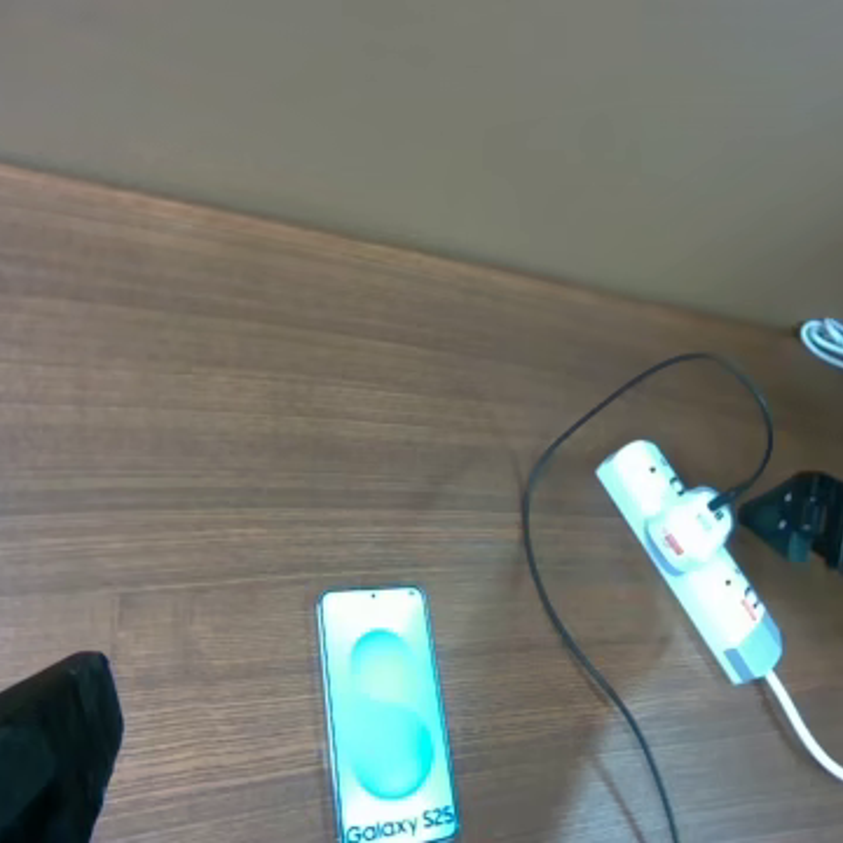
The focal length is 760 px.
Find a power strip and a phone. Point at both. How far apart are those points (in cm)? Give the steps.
Power strip: pixel (717, 598), depth: about 59.5 cm
Phone: pixel (385, 710), depth: about 44.1 cm
Difference across the image: about 24.2 cm
Depth difference = 59.5 - 44.1 = 15.4 cm
Straight-line distance = sqrt(difference across the image^2 + depth difference^2) = sqrt(24.2^2 + 15.4^2) = 28.7 cm
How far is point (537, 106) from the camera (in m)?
0.530
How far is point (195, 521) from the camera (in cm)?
44.5
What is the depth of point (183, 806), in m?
0.376
